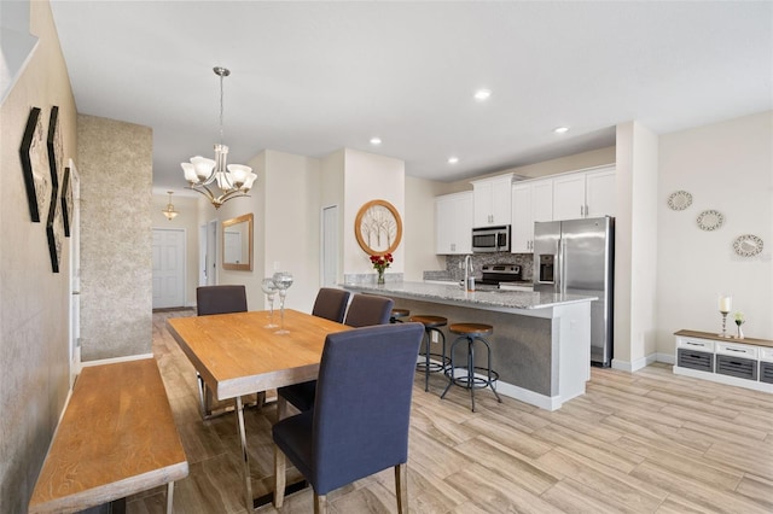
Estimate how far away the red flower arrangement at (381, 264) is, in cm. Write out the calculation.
Edges: (369, 259), (393, 259)
Physical size ~ 31.1 cm
Size in pixels = 393 - 369 = 24 px
Focal length ~ 370 px
Distance from the camera = focal length * physical size / size in pixels = 370 * 31.1 / 24 = 479.5 cm
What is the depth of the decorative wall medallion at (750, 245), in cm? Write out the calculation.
Edges: (732, 245), (763, 245)
Physical size ~ 31.9 cm
Size in pixels = 763 - 732 = 31 px
Distance from the camera = focal length * physical size / size in pixels = 370 * 31.9 / 31 = 380.7 cm
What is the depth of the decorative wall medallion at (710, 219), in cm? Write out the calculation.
Edges: (696, 220), (724, 220)
Physical size ~ 30.1 cm
Size in pixels = 724 - 696 = 28 px
Distance from the camera = focal length * physical size / size in pixels = 370 * 30.1 / 28 = 397.8 cm
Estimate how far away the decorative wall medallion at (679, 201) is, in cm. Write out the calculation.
Edges: (666, 200), (693, 200)
Physical size ~ 29.5 cm
Size in pixels = 693 - 666 = 27 px
Distance from the camera = focal length * physical size / size in pixels = 370 * 29.5 / 27 = 404.3 cm
